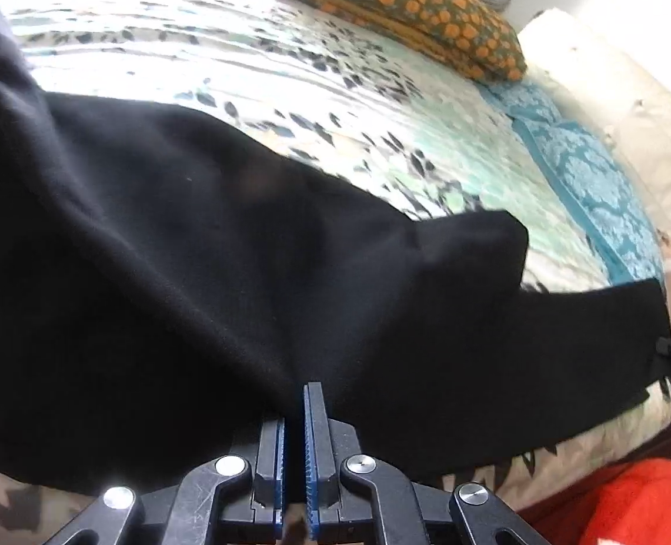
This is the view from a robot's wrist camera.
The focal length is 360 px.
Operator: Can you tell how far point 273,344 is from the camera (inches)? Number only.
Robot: 5.3
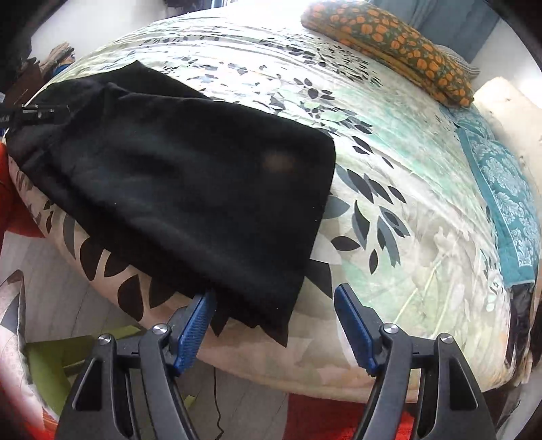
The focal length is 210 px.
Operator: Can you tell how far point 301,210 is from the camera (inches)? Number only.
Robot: 6.0
